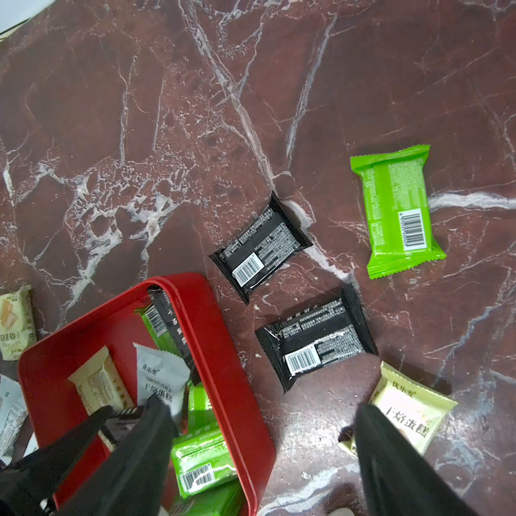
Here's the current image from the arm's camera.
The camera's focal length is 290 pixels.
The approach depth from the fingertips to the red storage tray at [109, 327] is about 17.9 cm.
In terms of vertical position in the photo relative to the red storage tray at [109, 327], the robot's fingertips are further down.
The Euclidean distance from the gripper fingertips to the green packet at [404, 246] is 16.5 cm.
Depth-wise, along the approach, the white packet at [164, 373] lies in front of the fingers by 11.7 cm.
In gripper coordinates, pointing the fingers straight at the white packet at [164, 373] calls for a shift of 8.5 cm left and 11.0 cm down.
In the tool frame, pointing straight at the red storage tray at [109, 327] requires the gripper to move down.
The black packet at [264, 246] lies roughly 15.9 cm from the fingertips.
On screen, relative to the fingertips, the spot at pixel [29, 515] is lower.
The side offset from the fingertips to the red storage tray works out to 16.3 cm left.
